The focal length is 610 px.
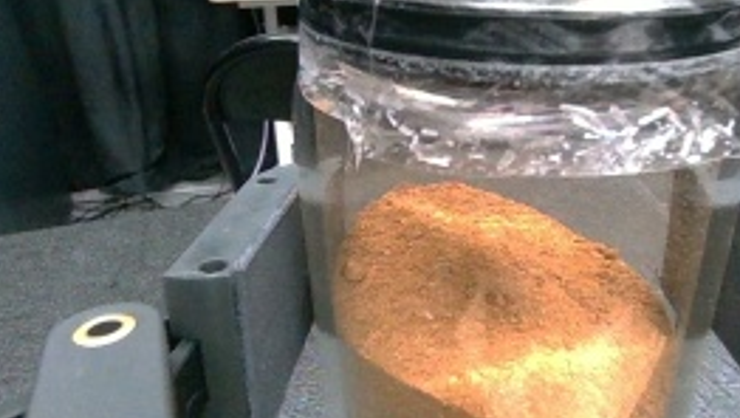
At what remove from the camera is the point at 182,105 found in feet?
6.09

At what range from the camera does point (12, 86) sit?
1.52 m

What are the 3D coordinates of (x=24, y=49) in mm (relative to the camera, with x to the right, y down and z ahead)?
(-873, -409, 1633)

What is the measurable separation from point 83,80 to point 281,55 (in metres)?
1.27

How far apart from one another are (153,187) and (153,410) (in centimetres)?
200.0

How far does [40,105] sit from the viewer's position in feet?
5.62

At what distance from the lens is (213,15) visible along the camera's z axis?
1753mm

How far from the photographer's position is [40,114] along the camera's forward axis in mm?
1704

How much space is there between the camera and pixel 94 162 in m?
1.88

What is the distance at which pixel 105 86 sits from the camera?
1.76 m

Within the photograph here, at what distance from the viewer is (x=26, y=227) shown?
1.50 m

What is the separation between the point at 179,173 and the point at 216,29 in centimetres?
47.6

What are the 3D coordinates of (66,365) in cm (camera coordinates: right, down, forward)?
(-3.2, 1.6, 7.0)

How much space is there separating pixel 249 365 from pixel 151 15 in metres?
1.82

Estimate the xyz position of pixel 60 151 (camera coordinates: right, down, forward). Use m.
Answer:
(-0.871, -0.169, 1.836)

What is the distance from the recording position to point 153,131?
1852mm
